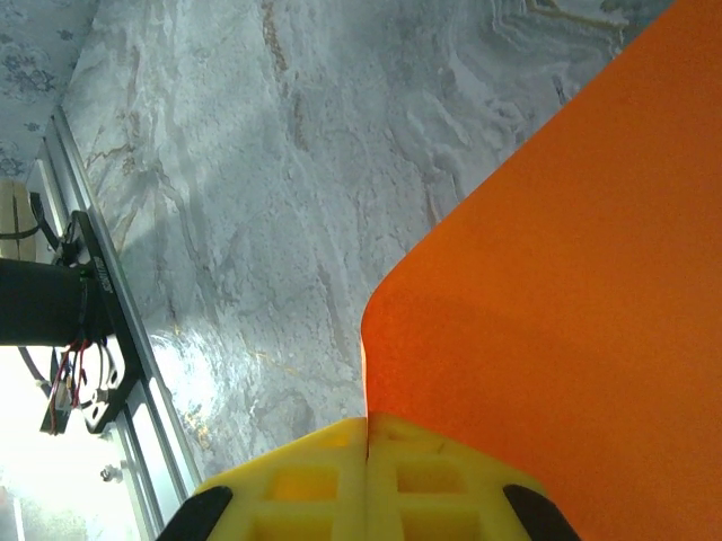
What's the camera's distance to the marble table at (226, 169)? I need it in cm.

25.6 cm

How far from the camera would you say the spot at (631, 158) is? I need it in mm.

116 mm

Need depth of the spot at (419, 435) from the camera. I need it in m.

0.080 m

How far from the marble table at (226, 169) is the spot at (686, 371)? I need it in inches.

9.2 in

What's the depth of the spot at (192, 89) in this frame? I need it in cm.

29.9 cm

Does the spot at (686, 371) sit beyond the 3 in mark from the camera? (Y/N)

Y

